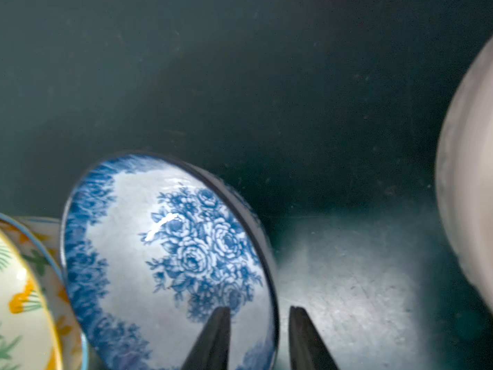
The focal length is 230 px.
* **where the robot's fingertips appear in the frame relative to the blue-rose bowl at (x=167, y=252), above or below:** below
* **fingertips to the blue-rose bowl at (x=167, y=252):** 62 millimeters
